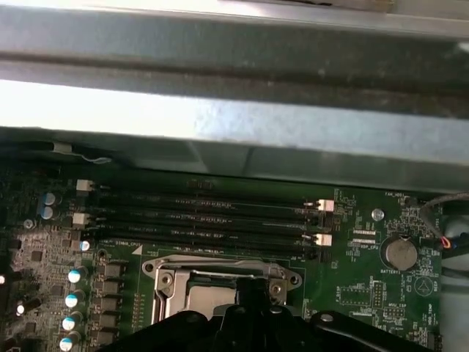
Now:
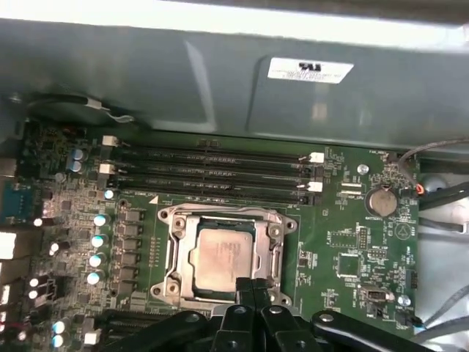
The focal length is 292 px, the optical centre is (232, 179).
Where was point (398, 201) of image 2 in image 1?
[418, 251]
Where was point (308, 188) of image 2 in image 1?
[316, 241]
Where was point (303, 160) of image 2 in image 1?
[310, 206]
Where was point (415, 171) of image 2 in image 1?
[438, 216]
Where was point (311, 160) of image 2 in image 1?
[318, 207]
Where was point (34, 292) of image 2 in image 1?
out of view
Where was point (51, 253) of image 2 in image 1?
[18, 314]
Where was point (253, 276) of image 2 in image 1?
hidden
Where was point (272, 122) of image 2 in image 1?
[274, 168]
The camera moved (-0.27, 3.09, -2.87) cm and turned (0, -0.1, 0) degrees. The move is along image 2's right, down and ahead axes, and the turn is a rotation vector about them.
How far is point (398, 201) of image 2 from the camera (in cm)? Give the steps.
Same point in image 1: (418, 251)
Lens distortion: small
Without the rotation = (418, 251) rotated by (0, 0.1, 0) degrees = (419, 251)
Shift in y = 251 - 201 = 50 px
Pixels from centre = 251 - 179 = 72 px
Depth = (focal length · move down - pixels from centre · move ahead) / shift = (292 · 3.09 - 72 · (-2.87)) / 50 = (902.28 - (-206.64)) / 50 = 1108.92 / 50 = 22.2 cm
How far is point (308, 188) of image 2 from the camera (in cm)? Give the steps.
Same point in image 1: (316, 241)
Lens distortion: small
Without the rotation = (316, 241) rotated by (0, 0.1, 0) degrees = (317, 241)
Shift in y = 241 - 188 = 53 px
Pixels from centre = 241 - 179 = 62 px
Depth = (focal length · move down - pixels from centre · move ahead) / shift = (292 · 3.09 - 62 · (-2.87)) / 53 = (902.28 - (-177.94)) / 53 = 1080.22 / 53 = 20.4 cm
